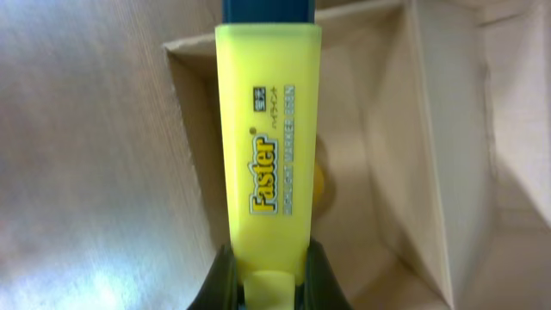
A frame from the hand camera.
What's the range from the camera to the surface at (x=237, y=174)? Answer in cm.
Around 7.3 cm.
What's the camera's distance to the surface at (x=293, y=164)? Answer in cm.
I'd estimate 7.2 cm.
Say which is nearer to the lens: the surface at (x=391, y=78) or the surface at (x=219, y=294).
The surface at (x=219, y=294) is nearer the lens.
Looking at this photo, what's the depth of the surface at (x=144, y=289)? Answer in cm.
The depth is 27.0 cm.
